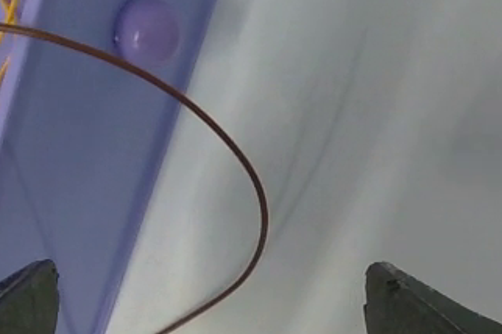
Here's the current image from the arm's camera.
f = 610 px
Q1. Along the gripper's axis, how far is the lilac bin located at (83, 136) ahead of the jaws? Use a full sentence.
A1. In the pointing direction, the distance still to close between the jaws and the lilac bin located at (83, 136) is 41 millimetres.

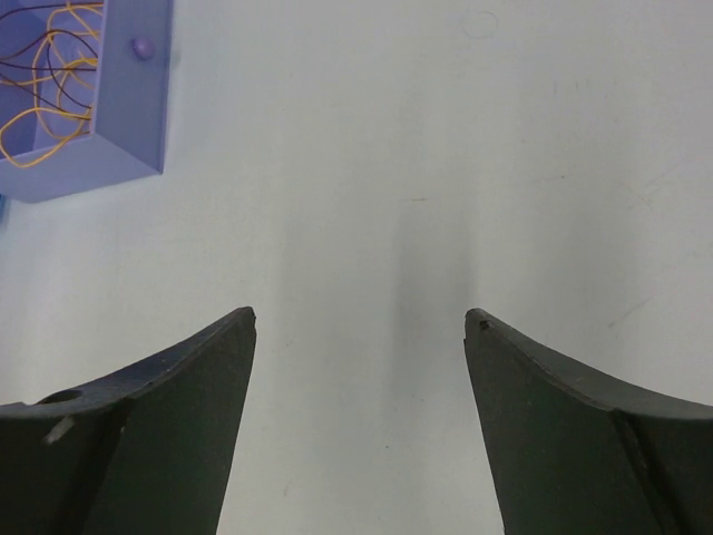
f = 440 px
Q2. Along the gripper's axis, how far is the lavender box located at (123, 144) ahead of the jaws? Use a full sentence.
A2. In the pointing direction, the distance still to close between the jaws and the lavender box located at (123, 144) is 228 millimetres.

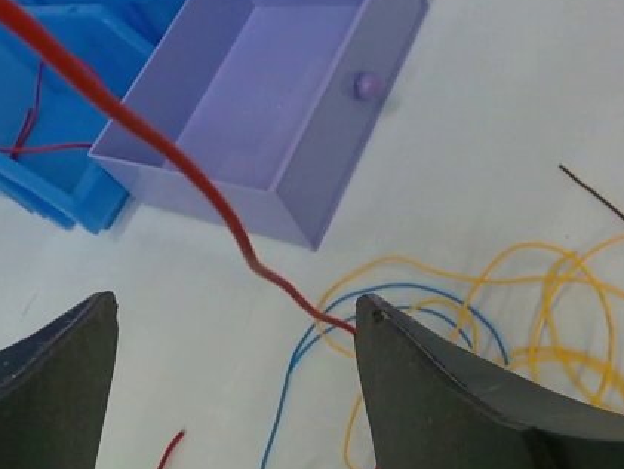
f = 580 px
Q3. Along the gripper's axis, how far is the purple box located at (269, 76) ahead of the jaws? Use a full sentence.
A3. In the pointing direction, the distance still to close between the jaws and the purple box located at (269, 76) is 328 millimetres.

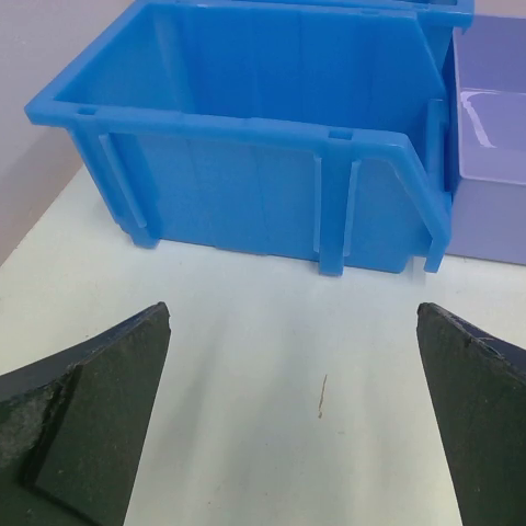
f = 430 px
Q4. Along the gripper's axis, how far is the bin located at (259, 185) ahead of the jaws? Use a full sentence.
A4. In the pointing direction, the distance still to close between the jaws and the bin located at (259, 185) is 106 millimetres.

